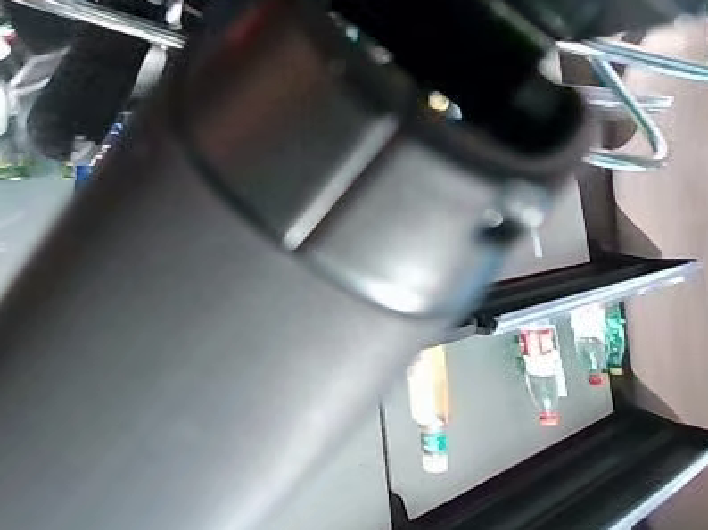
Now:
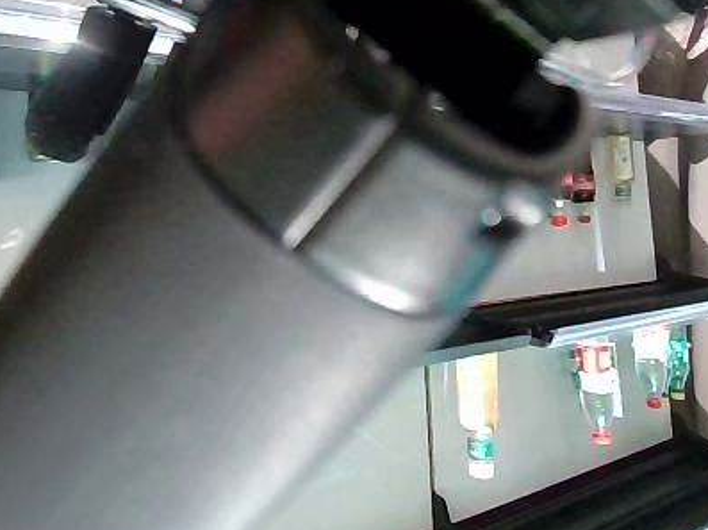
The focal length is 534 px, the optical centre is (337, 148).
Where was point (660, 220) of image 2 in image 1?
[589, 203]
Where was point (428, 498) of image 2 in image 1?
[386, 498]
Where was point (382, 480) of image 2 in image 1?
[338, 486]
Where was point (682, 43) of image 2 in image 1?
hidden
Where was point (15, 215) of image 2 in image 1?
out of view
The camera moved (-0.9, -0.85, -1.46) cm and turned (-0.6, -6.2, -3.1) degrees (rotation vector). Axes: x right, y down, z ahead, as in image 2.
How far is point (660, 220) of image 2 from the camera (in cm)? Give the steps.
Match in image 1: (589, 203)
Lens distortion: small
Without the rotation = (589, 203) rotated by (0.6, 6.2, 3.1) degrees = (660, 216)
Shift in y = 216 - 220 = -4 px, too small to triangulate
Depth by eye ≈ 140.3 cm
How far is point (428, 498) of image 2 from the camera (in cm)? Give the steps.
Match in image 1: (386, 498)
Lens distortion: small
Without the rotation = (386, 498) rotated by (0.6, 6.2, 3.1) degrees = (425, 499)
Shift in x = 425 - 428 = -3 px, too small to triangulate
Depth by eye ≈ 94.4 cm
